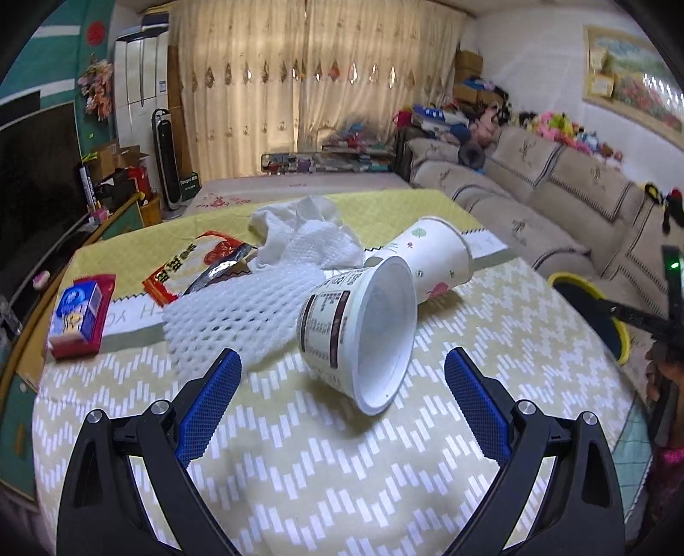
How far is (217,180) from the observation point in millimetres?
2066

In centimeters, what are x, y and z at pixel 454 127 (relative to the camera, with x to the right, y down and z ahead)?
(97.7, -132.7, 181.1)

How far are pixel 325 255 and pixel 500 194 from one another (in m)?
1.678

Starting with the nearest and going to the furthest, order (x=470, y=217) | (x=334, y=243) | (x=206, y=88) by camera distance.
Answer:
(x=334, y=243)
(x=470, y=217)
(x=206, y=88)

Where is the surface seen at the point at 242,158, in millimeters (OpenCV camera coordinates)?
(-983, -1250, 2326)

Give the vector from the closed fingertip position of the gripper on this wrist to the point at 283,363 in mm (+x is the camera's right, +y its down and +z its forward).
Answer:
(-40, 23, 50)

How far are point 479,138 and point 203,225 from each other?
2365mm

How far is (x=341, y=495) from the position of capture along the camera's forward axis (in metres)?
0.112

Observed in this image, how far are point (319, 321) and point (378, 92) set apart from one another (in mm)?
2824

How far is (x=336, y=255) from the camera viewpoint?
264 mm

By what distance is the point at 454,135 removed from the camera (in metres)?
1.841

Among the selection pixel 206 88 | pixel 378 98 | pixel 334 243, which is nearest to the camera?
pixel 334 243

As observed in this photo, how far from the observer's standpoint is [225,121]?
6.677 ft

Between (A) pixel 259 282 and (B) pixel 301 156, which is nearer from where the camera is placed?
(A) pixel 259 282

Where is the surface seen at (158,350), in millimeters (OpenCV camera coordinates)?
(-148, 55, 173)

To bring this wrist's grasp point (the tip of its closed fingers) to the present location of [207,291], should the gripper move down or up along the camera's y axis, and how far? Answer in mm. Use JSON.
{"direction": "up", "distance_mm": 28}

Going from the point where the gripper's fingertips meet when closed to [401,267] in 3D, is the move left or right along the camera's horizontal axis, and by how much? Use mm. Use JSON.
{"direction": "right", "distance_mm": 37}

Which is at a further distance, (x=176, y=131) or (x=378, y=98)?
(x=378, y=98)

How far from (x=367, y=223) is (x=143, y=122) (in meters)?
2.341

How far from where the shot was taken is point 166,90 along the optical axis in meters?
1.419

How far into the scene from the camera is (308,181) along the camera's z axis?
2004mm

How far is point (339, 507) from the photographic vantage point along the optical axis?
106mm

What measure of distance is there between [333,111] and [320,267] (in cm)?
264.5

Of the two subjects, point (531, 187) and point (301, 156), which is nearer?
point (531, 187)

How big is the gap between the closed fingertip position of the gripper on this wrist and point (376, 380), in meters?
0.049

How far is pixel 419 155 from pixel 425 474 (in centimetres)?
216.1

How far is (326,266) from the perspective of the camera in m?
0.264
